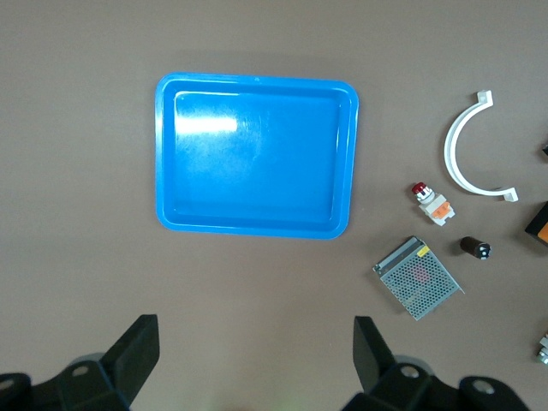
Question: Is the width of the blue tray above 7 inches?
Answer: Yes.

Question: How far is the white clip at <484, 103> from me, looking through this camera, in inches? Digits only.
Answer: 21.6

